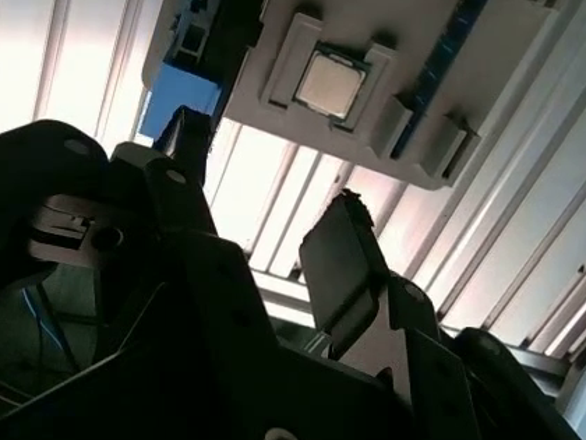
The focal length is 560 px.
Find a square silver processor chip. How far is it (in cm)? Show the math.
Position in the image: (329, 85)
Edge pixels: (319, 110), (341, 58)
Size in pixels = √((341 − 319)² + (110 − 58)²) = 56 px
Actual size ≈ 3.3 cm
Depth = focal length × actual size / size in pixels = 560 × 3.3 / 56 = 33.0 cm
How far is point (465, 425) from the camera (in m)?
0.082
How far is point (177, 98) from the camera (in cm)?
18.2
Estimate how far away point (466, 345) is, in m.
0.115
